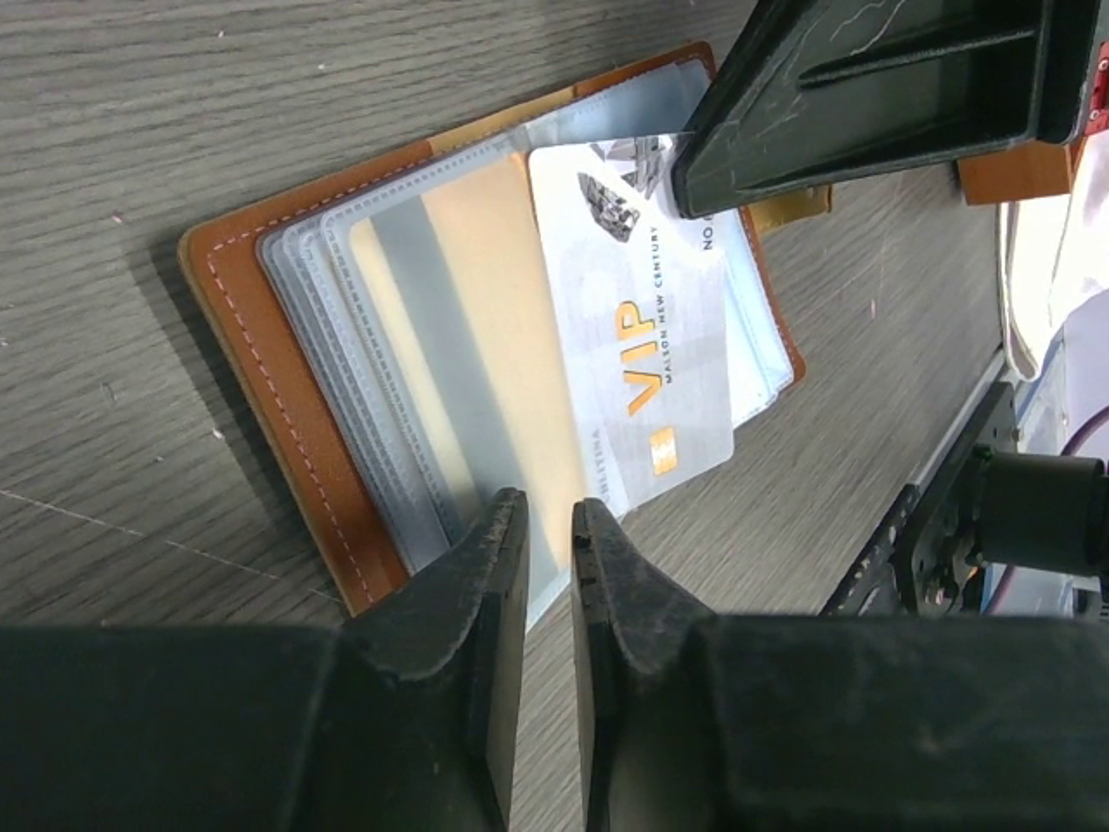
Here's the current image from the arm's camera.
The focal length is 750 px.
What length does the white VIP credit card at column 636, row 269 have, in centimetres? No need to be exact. 8cm
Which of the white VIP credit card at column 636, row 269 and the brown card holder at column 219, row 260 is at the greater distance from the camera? the white VIP credit card
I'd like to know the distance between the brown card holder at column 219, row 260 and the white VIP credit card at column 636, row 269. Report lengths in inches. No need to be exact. 4in
